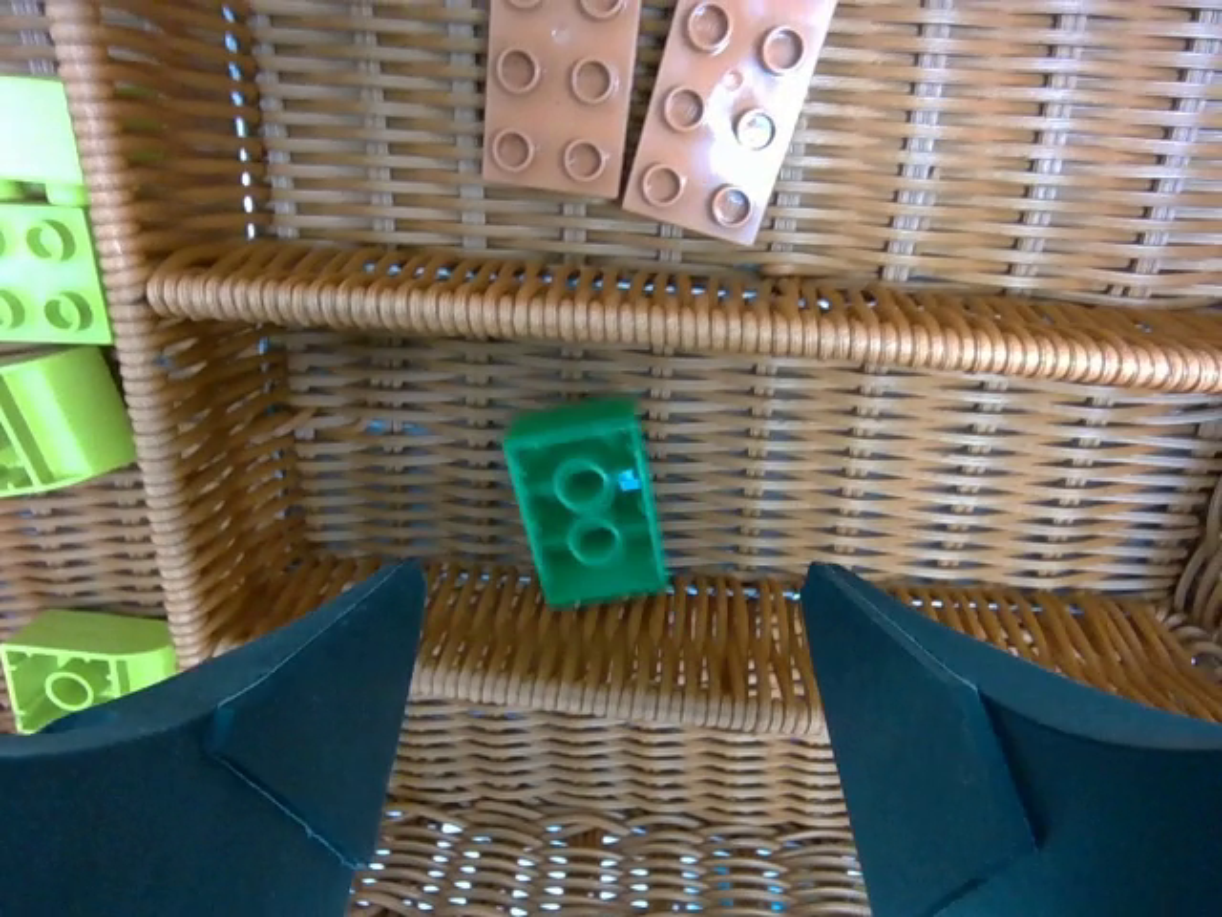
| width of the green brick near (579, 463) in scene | 3.0 cm. |
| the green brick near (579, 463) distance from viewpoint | 17.0 cm. |
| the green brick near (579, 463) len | 4.8 cm. |
